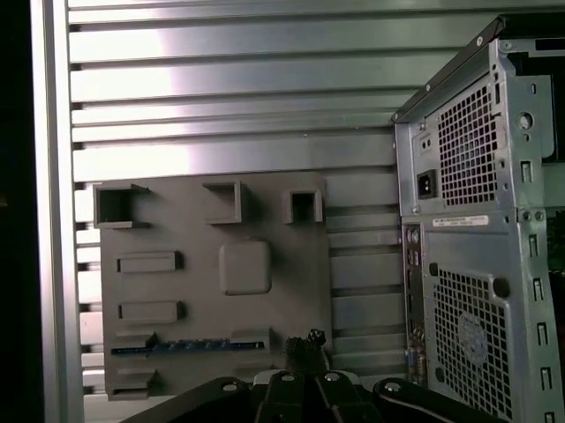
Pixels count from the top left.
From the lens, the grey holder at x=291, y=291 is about 33.6 cm away.
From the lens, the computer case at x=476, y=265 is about 21.4 cm away.
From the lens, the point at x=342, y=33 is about 35.2 cm away.
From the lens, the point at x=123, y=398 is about 30.5 cm away.
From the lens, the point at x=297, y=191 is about 30.2 cm away.
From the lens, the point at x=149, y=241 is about 33.4 cm away.
